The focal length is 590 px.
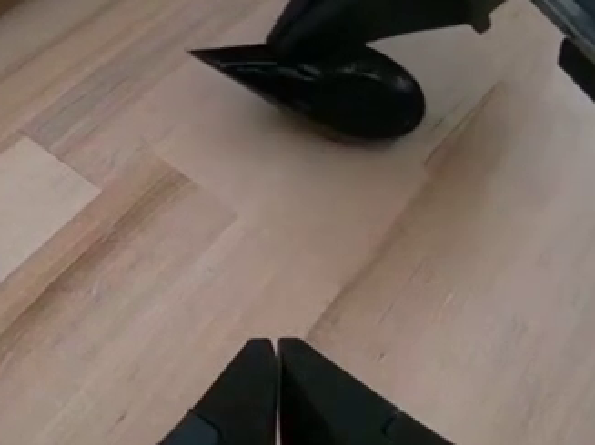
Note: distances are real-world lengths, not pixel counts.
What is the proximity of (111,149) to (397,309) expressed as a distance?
12.6cm

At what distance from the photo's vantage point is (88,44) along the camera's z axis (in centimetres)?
26.0

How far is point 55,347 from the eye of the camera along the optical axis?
184 mm

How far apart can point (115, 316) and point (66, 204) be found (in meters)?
0.051

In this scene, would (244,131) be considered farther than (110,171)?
Yes

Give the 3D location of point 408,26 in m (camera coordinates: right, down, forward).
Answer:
(0.041, -0.075, 0.239)

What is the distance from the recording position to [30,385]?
0.576 feet

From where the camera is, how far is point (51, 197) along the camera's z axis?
214mm

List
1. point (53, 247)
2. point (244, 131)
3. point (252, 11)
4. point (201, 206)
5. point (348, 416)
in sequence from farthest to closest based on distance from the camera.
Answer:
point (252, 11)
point (244, 131)
point (201, 206)
point (53, 247)
point (348, 416)

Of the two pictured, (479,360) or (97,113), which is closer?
(479,360)

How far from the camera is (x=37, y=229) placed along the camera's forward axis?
20.6 cm

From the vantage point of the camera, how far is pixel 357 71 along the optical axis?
237 millimetres

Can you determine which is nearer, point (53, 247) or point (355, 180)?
point (53, 247)

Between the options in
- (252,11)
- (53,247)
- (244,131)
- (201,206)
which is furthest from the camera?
(252,11)

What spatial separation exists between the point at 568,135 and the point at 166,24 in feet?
0.613

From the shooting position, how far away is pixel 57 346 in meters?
0.184

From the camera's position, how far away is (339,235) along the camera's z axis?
0.747ft

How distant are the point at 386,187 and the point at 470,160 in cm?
4.2

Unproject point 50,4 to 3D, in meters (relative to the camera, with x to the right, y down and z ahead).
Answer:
(-0.116, -0.102, 0.270)

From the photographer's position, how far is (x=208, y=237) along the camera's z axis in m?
0.217

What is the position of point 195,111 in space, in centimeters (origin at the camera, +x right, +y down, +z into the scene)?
(-4.4, -4.6, 24.9)

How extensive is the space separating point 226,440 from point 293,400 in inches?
0.83
